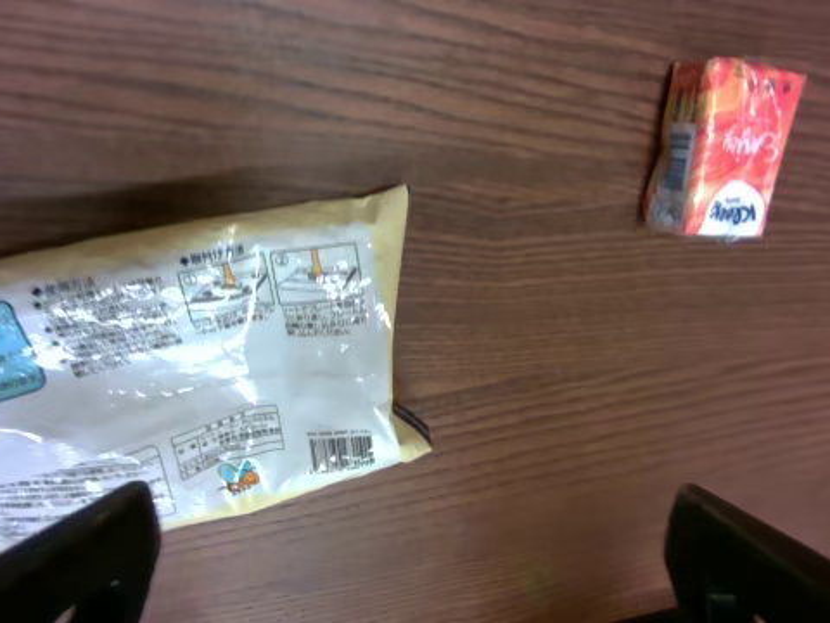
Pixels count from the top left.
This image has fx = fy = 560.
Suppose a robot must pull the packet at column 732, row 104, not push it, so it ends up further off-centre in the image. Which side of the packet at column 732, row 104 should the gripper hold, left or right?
right
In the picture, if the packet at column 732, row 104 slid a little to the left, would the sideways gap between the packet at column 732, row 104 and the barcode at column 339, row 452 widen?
no
